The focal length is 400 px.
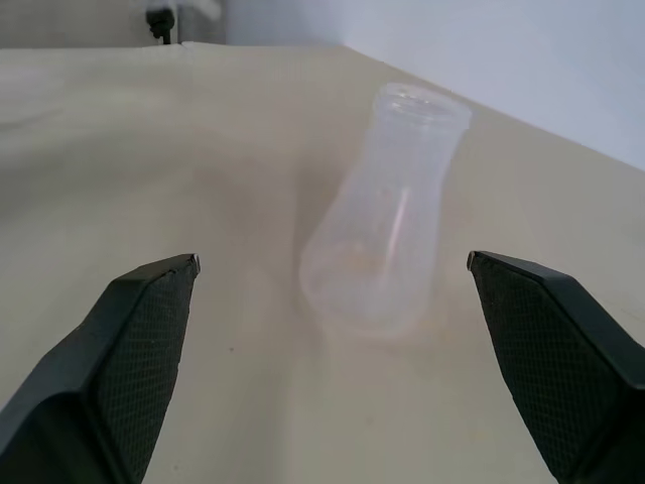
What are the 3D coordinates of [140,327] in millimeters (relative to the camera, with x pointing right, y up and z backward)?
(-30, -15, -68)

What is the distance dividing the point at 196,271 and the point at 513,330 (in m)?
0.073

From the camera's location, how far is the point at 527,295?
0.250 ft

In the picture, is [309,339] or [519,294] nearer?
[519,294]

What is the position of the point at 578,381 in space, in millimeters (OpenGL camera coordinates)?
(42, -22, -63)

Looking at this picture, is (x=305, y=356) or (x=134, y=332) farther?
(x=305, y=356)

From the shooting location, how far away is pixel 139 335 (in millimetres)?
67

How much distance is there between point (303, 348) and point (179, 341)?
0.134 meters

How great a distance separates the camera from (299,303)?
24.2 centimetres

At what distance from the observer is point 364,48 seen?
33.04 inches

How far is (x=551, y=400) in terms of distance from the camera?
0.226ft

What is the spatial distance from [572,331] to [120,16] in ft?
3.589

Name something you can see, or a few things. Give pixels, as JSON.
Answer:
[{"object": "bottle", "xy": [388, 207]}]

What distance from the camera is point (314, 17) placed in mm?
879

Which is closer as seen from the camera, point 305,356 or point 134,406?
point 134,406

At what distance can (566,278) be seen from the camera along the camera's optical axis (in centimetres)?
7.4

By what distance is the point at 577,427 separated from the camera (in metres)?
0.063
